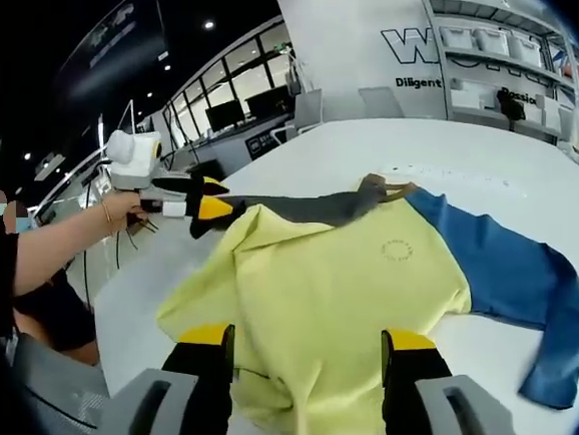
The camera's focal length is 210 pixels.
At what distance from the camera does the spot at pixel column 332, row 171 appear? Use a full sentence.
=> The photo places the spot at pixel column 332, row 171 at a depth of 429 mm.
What is the distance between the camera and the spot at pixel column 214, row 312? Use a full sentence.
=> The spot at pixel column 214, row 312 appears at a camera distance of 205 mm.
The spot at pixel column 198, row 93 is how far from the camera? Use a full sentence.
=> The range from the camera to the spot at pixel column 198, row 93 is 4106 mm.
